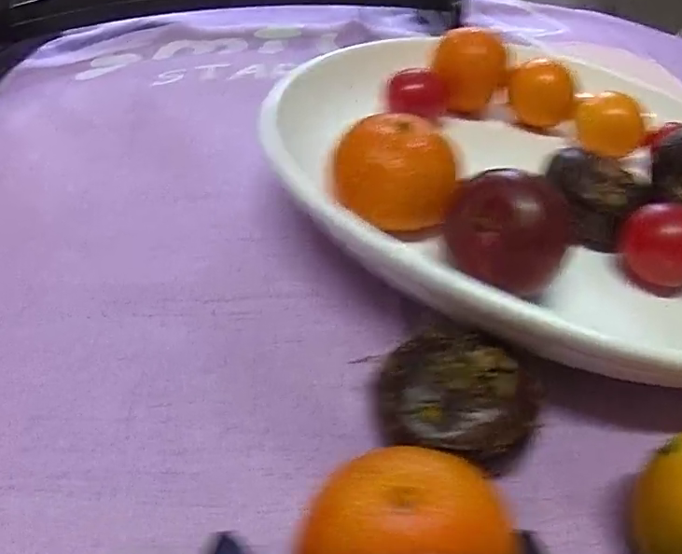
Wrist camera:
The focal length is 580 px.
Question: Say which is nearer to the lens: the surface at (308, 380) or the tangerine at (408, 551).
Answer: the tangerine at (408, 551)

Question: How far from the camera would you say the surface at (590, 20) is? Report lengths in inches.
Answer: 18.1 in

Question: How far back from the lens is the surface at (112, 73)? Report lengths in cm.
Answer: 33.0 cm

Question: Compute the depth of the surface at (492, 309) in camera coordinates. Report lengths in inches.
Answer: 5.1 in

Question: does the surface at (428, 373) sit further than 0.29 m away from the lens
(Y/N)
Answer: N

